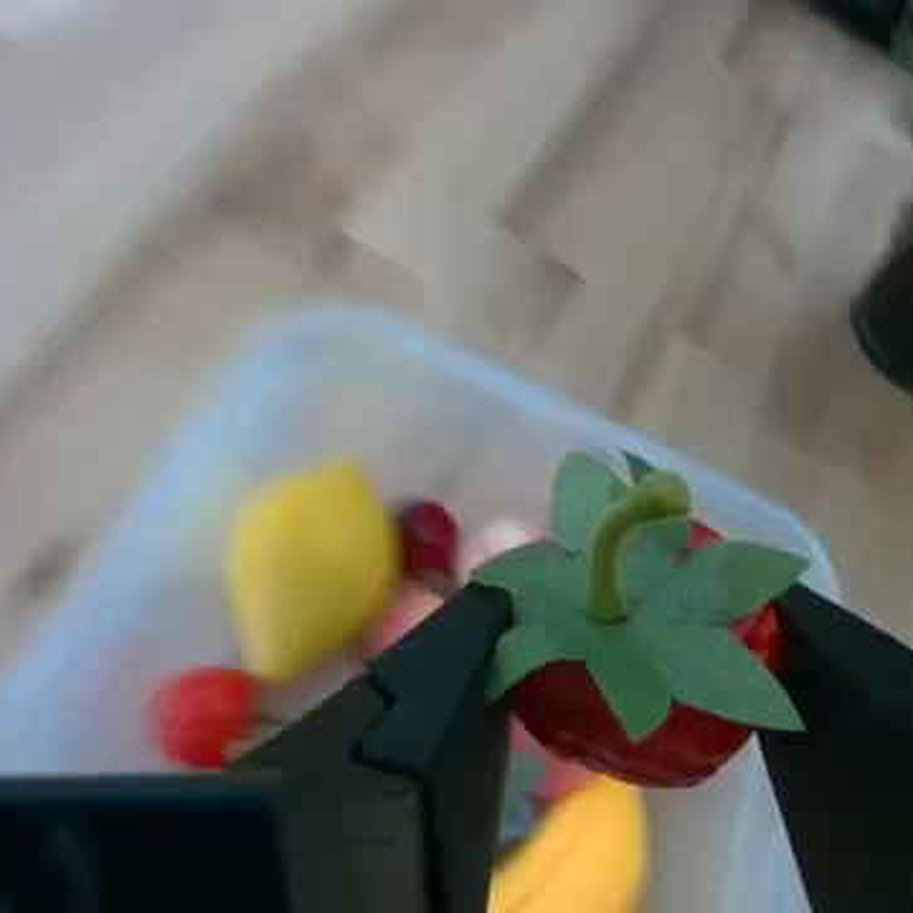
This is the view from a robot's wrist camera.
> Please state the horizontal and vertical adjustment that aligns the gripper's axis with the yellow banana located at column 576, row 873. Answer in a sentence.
To center the yellow banana located at column 576, row 873 on the tool axis, the gripper moves 0.4 cm to the left and 13.2 cm down.
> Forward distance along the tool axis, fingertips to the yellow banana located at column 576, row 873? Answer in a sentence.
The approach depth from the fingertips to the yellow banana located at column 576, row 873 is about 8.2 cm.
